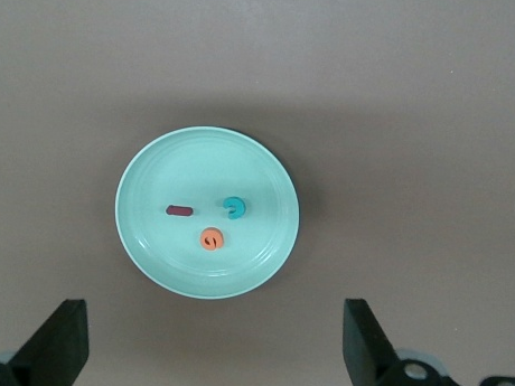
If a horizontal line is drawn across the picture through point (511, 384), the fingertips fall above it.
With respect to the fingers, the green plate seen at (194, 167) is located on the left.
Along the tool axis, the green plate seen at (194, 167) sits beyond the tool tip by 313 mm.
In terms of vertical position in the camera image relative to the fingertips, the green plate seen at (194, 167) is further up.
